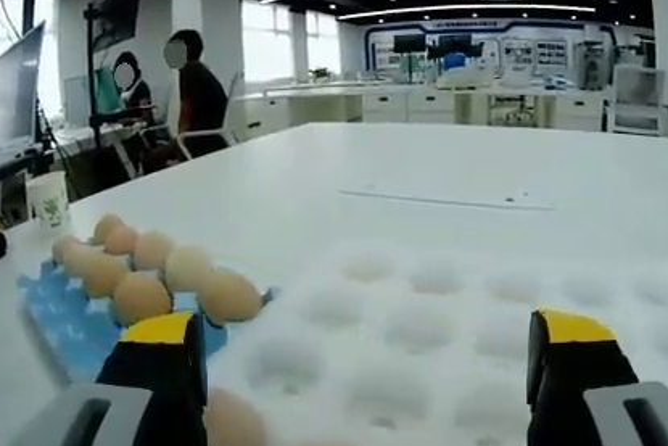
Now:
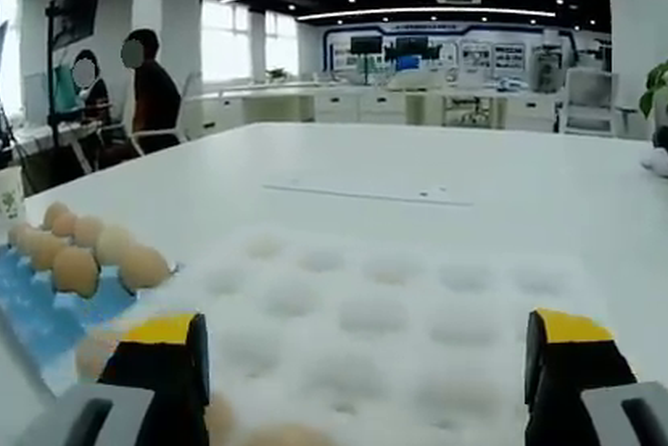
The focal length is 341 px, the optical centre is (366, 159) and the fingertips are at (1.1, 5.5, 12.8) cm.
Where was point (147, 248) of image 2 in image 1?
[229, 271]
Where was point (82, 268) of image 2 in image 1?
[151, 299]
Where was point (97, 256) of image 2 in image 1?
[166, 281]
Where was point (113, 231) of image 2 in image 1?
[185, 251]
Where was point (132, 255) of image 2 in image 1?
[213, 280]
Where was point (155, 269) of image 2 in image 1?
[242, 297]
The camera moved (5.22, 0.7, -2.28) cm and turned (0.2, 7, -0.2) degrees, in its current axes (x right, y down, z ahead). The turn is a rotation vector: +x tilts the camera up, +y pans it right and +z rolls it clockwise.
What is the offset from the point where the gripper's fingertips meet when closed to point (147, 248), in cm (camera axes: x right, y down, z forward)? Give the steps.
Same point in image 1: (229, 271)
Lens distortion: too large to triangulate
Estimated depth: about 20.6 cm
Right of the camera: about -16.0 cm
Down from the camera: about 6.5 cm
Offset = (right, down, depth) - fingertips = (-16.0, 6.5, 20.6) - (1.1, 5.5, 12.8) = (-17.1, 1.0, 7.8) cm
Between the fingers? no
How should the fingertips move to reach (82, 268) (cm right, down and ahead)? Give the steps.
Same point in image 1: (151, 299)
Lens distortion: too large to triangulate
Estimated depth: about 17.0 cm
Right of the camera: about -20.1 cm
Down from the camera: about 7.7 cm
Offset = (right, down, depth) - fingertips = (-20.1, 7.7, 17.0) - (1.1, 5.5, 12.8) = (-21.2, 2.2, 4.2) cm
Between the fingers? no
